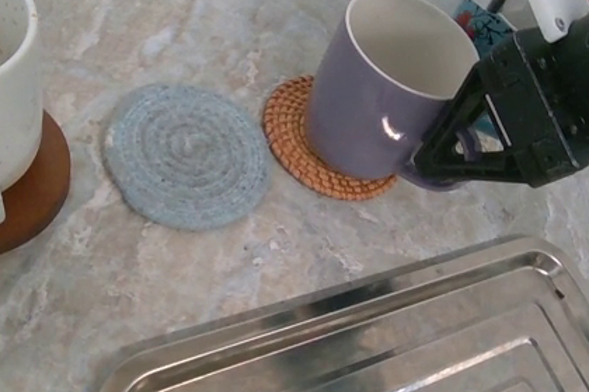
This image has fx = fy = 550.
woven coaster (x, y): (290, 140)
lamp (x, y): not in the image
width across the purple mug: 0.077 metres
